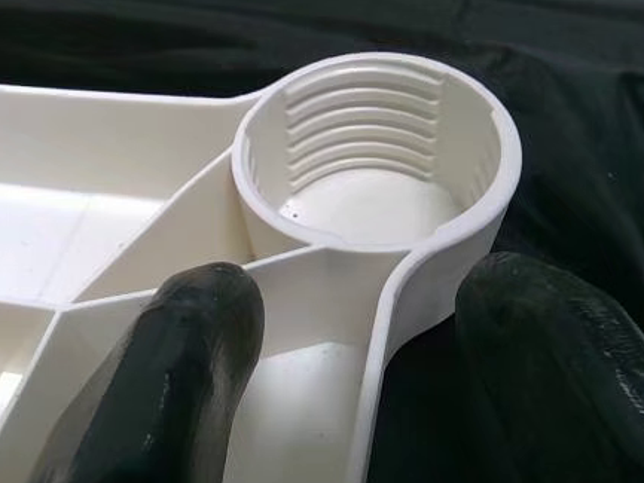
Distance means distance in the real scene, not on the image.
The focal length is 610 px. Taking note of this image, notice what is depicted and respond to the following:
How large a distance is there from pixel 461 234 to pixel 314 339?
0.04 meters

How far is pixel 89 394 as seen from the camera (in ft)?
0.21

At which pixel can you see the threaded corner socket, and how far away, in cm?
[375, 147], 16.6 cm

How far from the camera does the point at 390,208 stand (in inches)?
6.19

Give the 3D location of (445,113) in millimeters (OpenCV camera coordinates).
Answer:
(32, -32, 153)

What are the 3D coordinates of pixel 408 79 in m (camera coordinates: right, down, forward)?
(0.022, -0.041, 0.152)

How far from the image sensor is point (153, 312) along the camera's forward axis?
0.08 m

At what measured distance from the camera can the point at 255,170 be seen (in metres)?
0.15

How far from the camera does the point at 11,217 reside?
0.18 metres

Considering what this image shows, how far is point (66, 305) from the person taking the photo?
12.2 centimetres

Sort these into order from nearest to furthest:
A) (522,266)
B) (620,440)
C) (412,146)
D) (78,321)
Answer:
1. (620,440)
2. (522,266)
3. (78,321)
4. (412,146)

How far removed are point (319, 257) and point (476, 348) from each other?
1.33 inches

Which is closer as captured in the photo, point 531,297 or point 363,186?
point 531,297

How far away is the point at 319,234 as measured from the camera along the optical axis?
0.12m

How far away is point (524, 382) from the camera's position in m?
0.08

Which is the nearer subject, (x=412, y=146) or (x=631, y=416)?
(x=631, y=416)

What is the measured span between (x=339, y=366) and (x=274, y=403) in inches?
0.66
